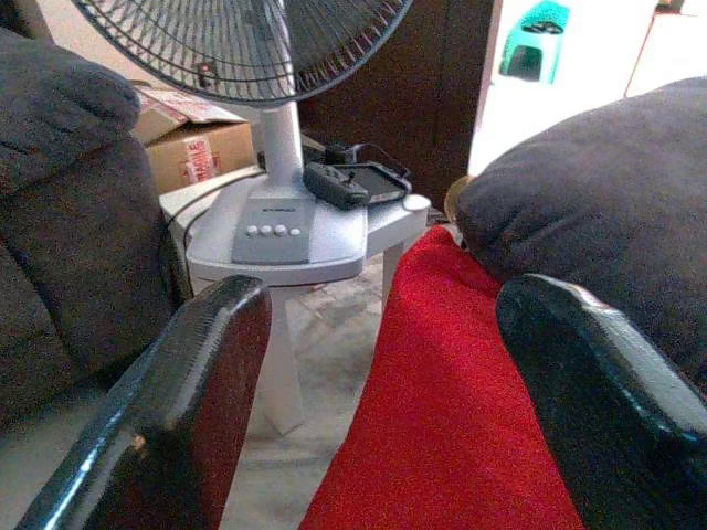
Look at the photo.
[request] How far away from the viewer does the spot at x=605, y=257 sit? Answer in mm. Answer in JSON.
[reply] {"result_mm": 294}
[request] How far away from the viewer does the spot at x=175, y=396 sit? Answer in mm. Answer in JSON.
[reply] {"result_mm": 59}
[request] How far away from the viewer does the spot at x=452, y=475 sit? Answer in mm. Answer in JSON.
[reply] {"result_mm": 320}
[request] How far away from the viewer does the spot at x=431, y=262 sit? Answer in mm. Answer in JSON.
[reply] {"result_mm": 389}
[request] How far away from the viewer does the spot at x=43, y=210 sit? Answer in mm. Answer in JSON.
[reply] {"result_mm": 628}
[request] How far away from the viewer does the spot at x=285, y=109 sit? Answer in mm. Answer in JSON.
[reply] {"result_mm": 608}
